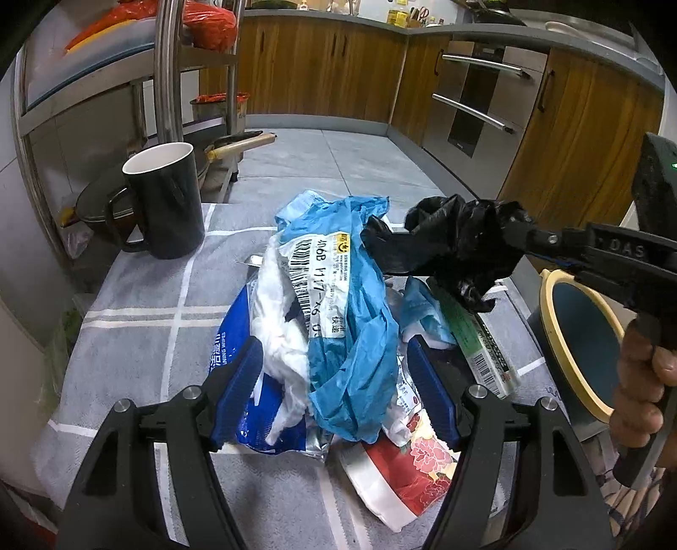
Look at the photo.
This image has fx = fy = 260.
Q: distance from camera to the blue plastic bag at column 351, row 339, in cm?
A: 13.5cm
Q: How far back from the lens is the grey checked cloth at column 140, row 296, in cm?
A: 21.3cm
Q: In this picture, how far from the camera is the green box at column 478, row 343, in cm?
A: 16.6cm
Q: Order the point at column 188, row 240 and the black mug at column 165, row 203 by distance to the camera: which is closest?
A: the black mug at column 165, row 203
Q: Is the point at column 149, row 202 more than 9cm from where the picture was taken?
A: yes
Q: Of the point at column 254, row 421 and the point at column 157, row 304, which one is farther from the camera?
A: the point at column 157, row 304
Q: I need to know which is nearer the camera, the red flowered wrapper at column 406, row 466 or the point at column 300, row 230.
A: the red flowered wrapper at column 406, row 466
Q: Can you tell if the point at column 526, row 349 is closer to the camera than the point at column 345, row 424?
A: no
